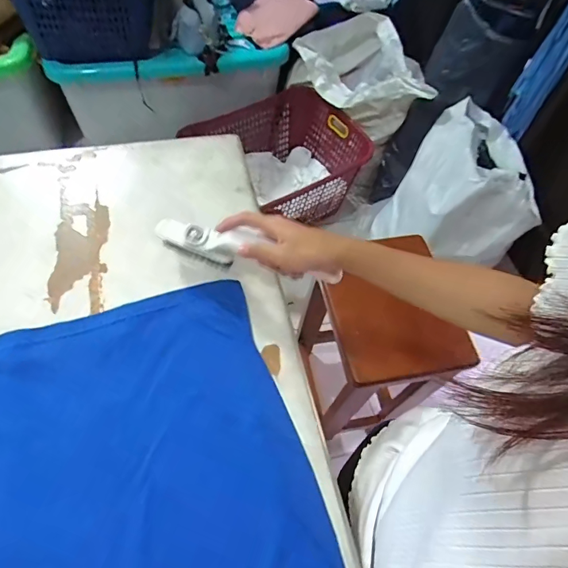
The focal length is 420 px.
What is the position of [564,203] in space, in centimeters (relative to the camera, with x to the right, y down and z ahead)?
(80.7, -23.1, 125.9)

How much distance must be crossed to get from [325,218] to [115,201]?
3.555ft

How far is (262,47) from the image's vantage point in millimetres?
1453

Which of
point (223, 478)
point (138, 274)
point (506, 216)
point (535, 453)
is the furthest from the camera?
point (506, 216)

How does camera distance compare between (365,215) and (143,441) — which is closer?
(143,441)

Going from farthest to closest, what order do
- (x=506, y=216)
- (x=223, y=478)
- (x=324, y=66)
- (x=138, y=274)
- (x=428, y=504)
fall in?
(x=324, y=66) → (x=506, y=216) → (x=138, y=274) → (x=223, y=478) → (x=428, y=504)

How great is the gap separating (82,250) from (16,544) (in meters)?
0.318

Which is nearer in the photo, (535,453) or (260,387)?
(535,453)

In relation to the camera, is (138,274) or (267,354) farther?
(138,274)

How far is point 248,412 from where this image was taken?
43.7 centimetres

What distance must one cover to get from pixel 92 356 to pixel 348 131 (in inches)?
49.63

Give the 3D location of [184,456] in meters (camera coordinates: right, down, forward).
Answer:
(-0.101, 0.174, 0.417)

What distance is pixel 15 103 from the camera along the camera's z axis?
1.384 metres

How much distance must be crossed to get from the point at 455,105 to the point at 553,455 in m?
1.360

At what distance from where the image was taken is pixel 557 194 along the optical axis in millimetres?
1249

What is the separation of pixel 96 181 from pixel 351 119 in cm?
109.8

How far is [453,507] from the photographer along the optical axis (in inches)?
9.00

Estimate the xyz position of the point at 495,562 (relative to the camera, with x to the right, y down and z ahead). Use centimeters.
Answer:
(9.7, 12.9, 19.7)

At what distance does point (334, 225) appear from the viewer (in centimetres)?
153.3

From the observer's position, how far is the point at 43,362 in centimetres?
43.7

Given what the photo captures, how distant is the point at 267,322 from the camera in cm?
49.4

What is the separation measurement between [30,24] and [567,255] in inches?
59.37

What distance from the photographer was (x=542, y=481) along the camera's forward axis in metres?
0.194
